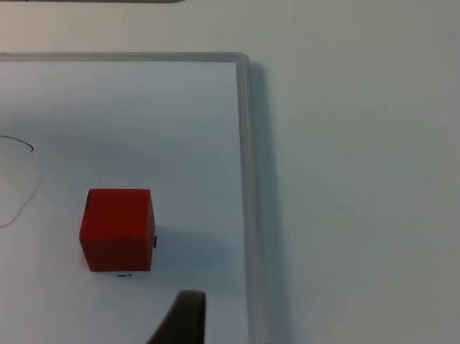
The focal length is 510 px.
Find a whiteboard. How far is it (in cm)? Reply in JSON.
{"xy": [117, 123], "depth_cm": 54.3}
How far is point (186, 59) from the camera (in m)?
0.619
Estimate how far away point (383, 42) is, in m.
0.654
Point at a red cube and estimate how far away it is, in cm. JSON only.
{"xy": [118, 222], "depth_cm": 39.3}
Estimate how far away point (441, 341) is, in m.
0.394
